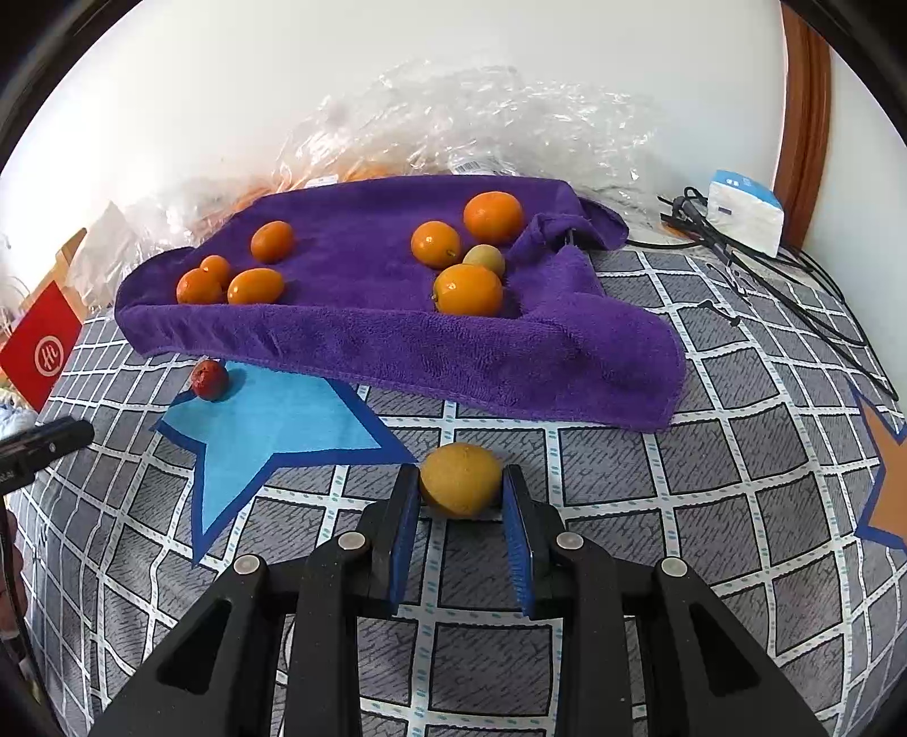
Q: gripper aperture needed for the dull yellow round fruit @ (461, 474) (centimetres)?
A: 2.6
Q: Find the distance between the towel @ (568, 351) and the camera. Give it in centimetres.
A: 12.4
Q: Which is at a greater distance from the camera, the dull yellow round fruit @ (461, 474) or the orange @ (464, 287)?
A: orange
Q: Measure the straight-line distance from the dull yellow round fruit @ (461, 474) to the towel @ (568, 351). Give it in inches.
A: 2.3
